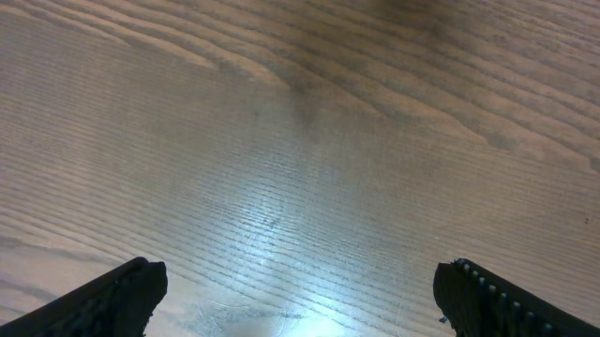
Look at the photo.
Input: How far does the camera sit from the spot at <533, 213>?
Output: Looks like 242 mm.
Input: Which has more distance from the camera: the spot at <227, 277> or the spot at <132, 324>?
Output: the spot at <227, 277>
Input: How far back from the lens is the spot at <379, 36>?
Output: Its depth is about 234 mm.
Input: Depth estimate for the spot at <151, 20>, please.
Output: Roughly 242 mm.
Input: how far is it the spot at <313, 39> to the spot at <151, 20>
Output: It's about 131 mm.
